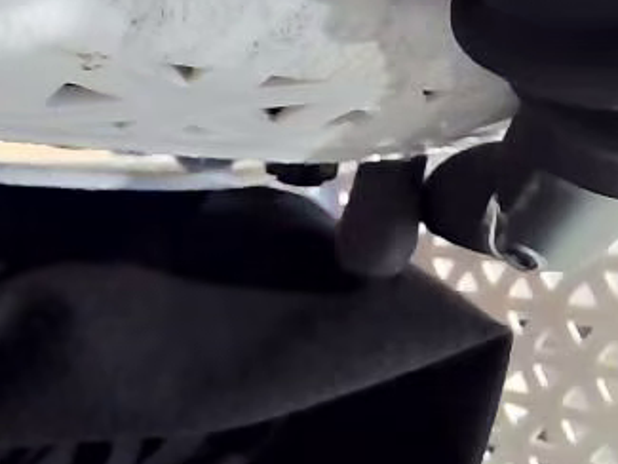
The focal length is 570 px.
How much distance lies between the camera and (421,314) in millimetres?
128

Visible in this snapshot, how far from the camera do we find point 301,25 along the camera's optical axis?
6.6 centimetres

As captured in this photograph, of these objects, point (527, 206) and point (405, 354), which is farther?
point (405, 354)

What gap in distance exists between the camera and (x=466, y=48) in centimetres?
6.7

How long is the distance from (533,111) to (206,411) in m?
0.076

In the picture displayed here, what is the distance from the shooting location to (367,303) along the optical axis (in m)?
0.126

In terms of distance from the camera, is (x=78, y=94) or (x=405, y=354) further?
(x=405, y=354)

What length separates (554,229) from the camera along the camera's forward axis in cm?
8.7

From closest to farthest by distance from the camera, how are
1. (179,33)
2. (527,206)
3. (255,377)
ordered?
1. (179,33)
2. (527,206)
3. (255,377)

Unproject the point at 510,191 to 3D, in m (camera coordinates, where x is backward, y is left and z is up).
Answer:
(-0.092, -0.031, 0.006)

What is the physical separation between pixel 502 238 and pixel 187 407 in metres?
0.064

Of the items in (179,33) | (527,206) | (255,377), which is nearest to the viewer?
(179,33)

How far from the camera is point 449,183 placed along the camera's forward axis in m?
0.121

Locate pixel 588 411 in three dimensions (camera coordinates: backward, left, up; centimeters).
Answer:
(-16.9, -7.8, -5.0)

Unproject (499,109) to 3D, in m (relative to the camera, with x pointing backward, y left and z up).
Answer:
(-0.092, -0.029, 0.019)

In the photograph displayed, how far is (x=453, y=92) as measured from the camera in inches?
3.39

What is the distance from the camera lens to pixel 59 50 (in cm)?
6.3

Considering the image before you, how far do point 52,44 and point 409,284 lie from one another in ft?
0.305

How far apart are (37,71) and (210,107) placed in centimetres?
2.2

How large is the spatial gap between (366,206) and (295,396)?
4.2 centimetres

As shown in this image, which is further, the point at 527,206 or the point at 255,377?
the point at 255,377

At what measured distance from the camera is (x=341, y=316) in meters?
0.122

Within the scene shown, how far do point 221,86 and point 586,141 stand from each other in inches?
1.74
